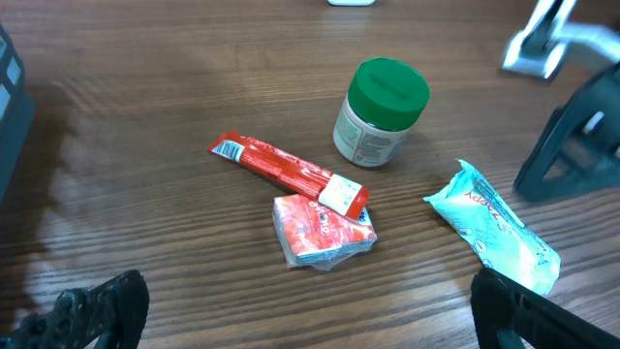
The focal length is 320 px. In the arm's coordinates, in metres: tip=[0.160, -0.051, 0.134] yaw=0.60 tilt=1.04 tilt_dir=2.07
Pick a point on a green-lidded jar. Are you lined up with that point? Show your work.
Green-lidded jar: at (388, 95)
Going straight down, the gripper lands at: (273, 338)
Offset right in the picture ≈ 0.075 m
Offset up in the picture ≈ 0.169 m
Picture right, in the arm's axes = (cos(yaw), sin(yaw)) = (cos(0.60), sin(0.60)) = (0.825, 0.565)
Picture up, in the arm's axes = (-sin(yaw), cos(yaw)) = (-0.565, 0.825)
Move = offset right × picture right + offset up × picture up = 0.075 × (0.825, 0.565) + 0.169 × (-0.565, 0.825) = (-0.034, 0.182) m
Target = tip + move = (0.160, -0.051) + (-0.034, 0.182) = (0.126, 0.131) m
Distance to move = √((-0.034)² + 0.182²) = 0.185 m
Lined up (within 0.02 m)? 0.185 ≥ 0.02, so no
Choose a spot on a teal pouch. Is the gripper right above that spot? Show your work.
Teal pouch: at (509, 247)
Going straight down, the gripper lands at: (273, 338)
Offset right in the picture ≈ 0.197 m
Offset up in the picture ≈ 0.072 m
Picture right, in the arm's axes = (cos(yaw), sin(yaw)) = (cos(0.60), sin(0.60)) = (0.825, 0.565)
Picture up, in the arm's axes = (-sin(yaw), cos(yaw)) = (-0.565, 0.825)
Move = offset right × picture right + offset up × picture up = 0.197 × (0.825, 0.565) + 0.072 × (-0.565, 0.825) = (0.122, 0.171) m
Target = tip + move = (0.160, -0.051) + (0.122, 0.171) = (0.282, 0.120) m
Distance to move = √(0.122² + 0.171²) = 0.210 m
Lined up (within 0.02 m)? 0.210 ≥ 0.02, so no
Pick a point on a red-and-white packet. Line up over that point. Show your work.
Red-and-white packet: at (325, 187)
Going straight down, the gripper lands at: (273, 338)
Offset right in the picture ≈ 0.032 m
Offset up in the picture ≈ 0.105 m
Picture right, in the arm's axes = (cos(yaw), sin(yaw)) = (cos(0.60), sin(0.60)) = (0.825, 0.565)
Picture up, in the arm's axes = (-sin(yaw), cos(yaw)) = (-0.565, 0.825)
Move = offset right × picture right + offset up × picture up = 0.032 × (0.825, 0.565) + 0.105 × (-0.565, 0.825) = (-0.033, 0.105) m
Target = tip + move = (0.160, -0.051) + (-0.033, 0.105) = (0.127, 0.054) m
Distance to move = √((-0.033)² + 0.105²) = 0.110 m
Lined up already (within 0.02 m)? 0.110 ≥ 0.02, so no
